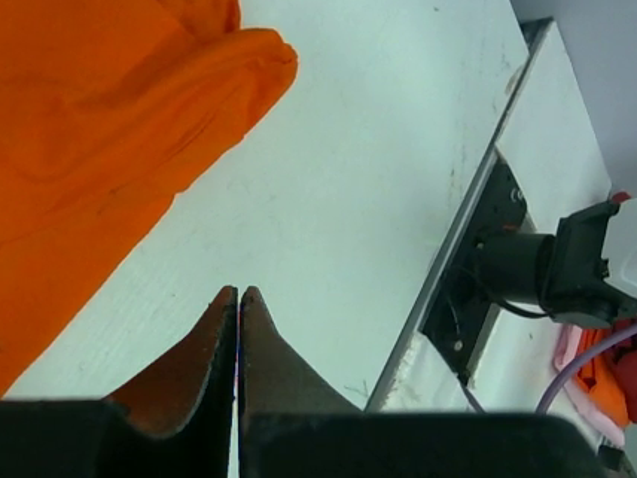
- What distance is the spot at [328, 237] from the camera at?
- ~40.7 centimetres.
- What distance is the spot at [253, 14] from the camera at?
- ~34.5 centimetres.
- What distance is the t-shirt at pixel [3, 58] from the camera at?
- ~22.6 centimetres.
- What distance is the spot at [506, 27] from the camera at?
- ~59.5 centimetres.
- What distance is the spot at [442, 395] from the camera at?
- ~52.2 centimetres.
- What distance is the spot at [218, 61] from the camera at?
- ~26.9 centimetres.
